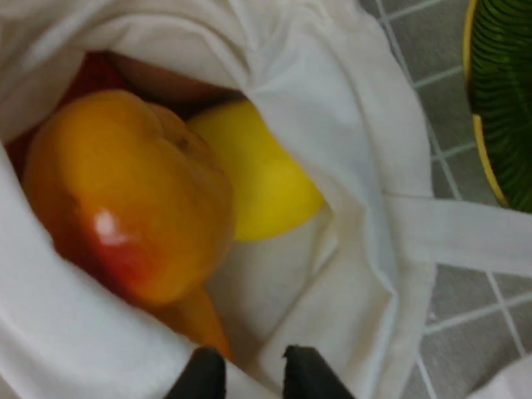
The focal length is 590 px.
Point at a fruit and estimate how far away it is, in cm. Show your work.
Pixel: (278, 199)
Edges: (231, 103), (285, 232)
Apparent span = sqrt((285 - 231)^2 + (232 - 103)^2) = 140 px
True span: about 6.2 cm
Depth = focal length * true span / apparent span = 590 * 6.2 / 140 = 26.1 cm
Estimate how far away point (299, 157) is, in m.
0.232
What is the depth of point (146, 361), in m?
0.202
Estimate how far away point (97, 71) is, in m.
0.251
